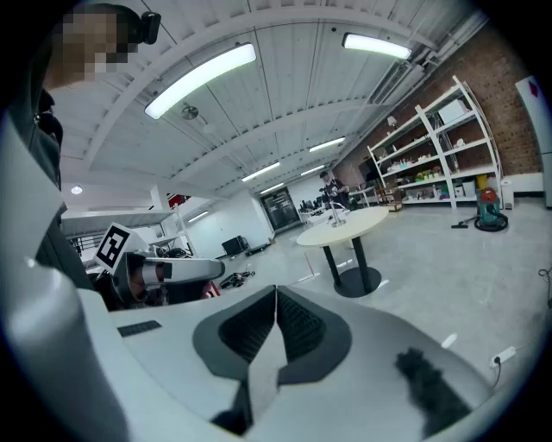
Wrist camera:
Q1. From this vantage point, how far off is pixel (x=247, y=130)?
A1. ~2.30 meters

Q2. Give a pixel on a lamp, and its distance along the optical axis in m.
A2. (x=337, y=216), 1.27 meters

